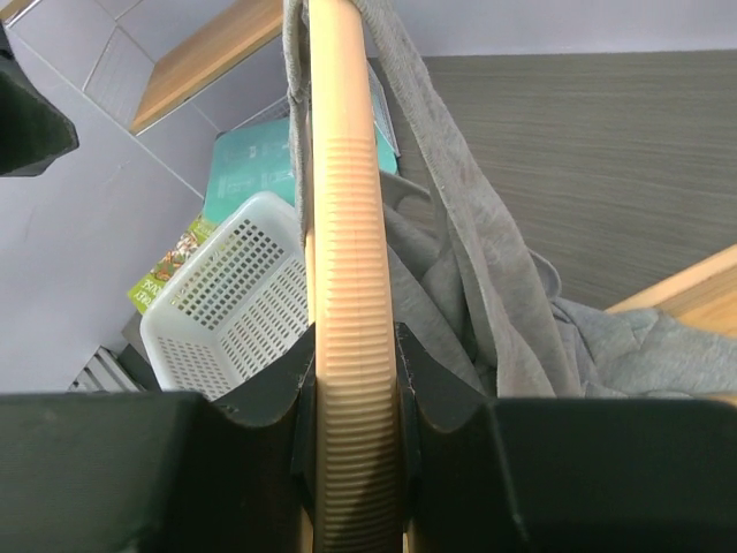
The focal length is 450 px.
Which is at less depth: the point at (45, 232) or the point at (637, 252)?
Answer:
the point at (637, 252)
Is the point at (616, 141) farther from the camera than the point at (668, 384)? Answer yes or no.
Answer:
yes
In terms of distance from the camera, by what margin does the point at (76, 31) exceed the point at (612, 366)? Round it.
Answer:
~12 inches
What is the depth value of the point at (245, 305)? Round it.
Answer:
~27 inches
